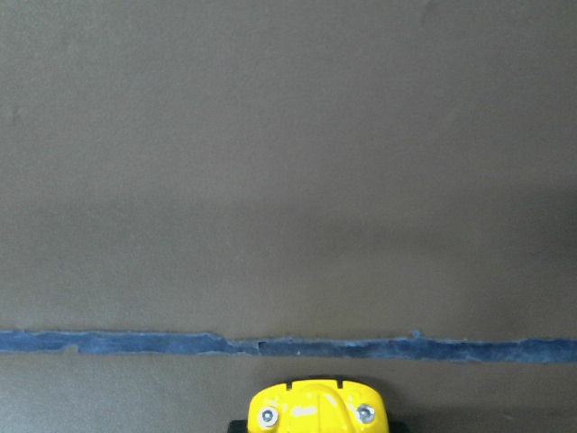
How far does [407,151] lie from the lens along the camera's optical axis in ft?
0.415

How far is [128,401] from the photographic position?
160 millimetres

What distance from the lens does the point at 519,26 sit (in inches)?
4.52

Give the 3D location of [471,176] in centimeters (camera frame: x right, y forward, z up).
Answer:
(5.5, 12.8, 1.3)

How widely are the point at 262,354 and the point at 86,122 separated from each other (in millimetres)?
97

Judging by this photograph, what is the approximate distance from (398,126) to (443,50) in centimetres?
2.4

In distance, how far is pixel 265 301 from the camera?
14.4cm

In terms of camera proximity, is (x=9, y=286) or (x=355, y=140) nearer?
(x=355, y=140)

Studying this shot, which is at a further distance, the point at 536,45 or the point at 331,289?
the point at 331,289

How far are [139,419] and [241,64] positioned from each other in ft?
0.446

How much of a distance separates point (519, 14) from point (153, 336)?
0.502ft

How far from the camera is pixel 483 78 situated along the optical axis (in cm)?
11.9

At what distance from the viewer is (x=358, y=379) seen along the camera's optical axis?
0.494 ft

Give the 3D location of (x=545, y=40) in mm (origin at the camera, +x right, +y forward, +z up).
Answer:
(71, 116, 50)

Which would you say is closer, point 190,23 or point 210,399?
point 190,23

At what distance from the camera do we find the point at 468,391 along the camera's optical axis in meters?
0.149

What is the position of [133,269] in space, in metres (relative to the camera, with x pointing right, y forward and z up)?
(-0.053, 0.143, -0.017)

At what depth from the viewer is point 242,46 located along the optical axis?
12.1cm

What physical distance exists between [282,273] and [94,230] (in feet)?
0.212

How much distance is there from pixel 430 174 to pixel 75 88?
111 mm

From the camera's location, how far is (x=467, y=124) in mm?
123
